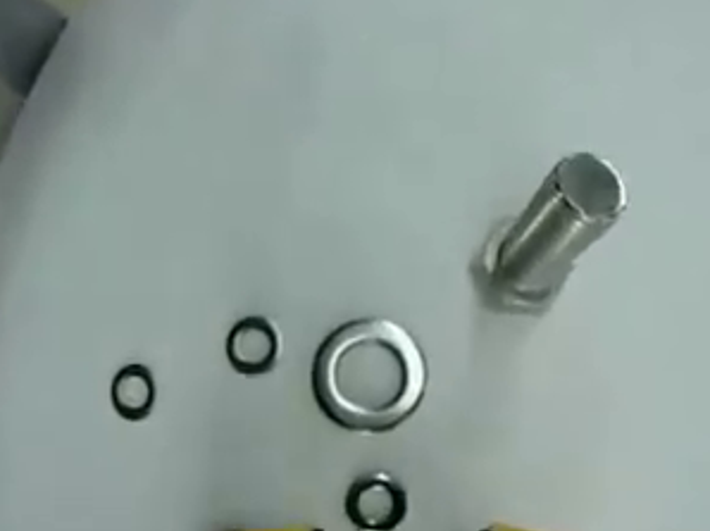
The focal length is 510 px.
What is the true 3D distance from point (x=139, y=203) to point (x=410, y=191)? A rough figure will do. -> ~103 millimetres
What is the true 3D distance from point (x=706, y=208) to point (x=132, y=367)? A rough figure will do. -> ~231 millimetres
What is the true 3D distance from point (x=144, y=36) to point (x=501, y=320)? A rough figure will do. -> ~204 millimetres
Please tell me the depth of point (x=144, y=36) as seen from the camera. A rough figure will do. -> ~210 millimetres
Let me know the depth of point (x=501, y=320). A rough figure will do. -> ~162 millimetres
What distance is point (x=132, y=367) from the camera at? A rough figure will do. -> ~161 millimetres
